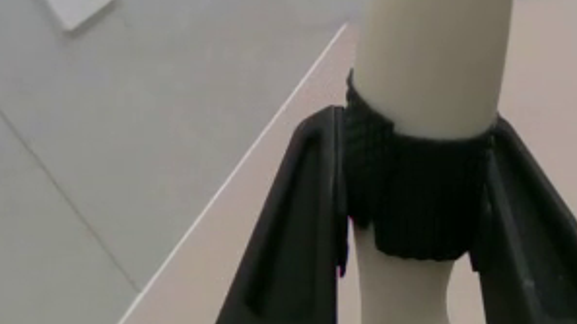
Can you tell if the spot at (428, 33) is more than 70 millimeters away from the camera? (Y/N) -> Y
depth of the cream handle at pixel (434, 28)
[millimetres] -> around 88 millimeters
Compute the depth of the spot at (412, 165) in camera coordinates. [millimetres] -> around 99 millimeters
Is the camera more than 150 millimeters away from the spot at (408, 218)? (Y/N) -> N
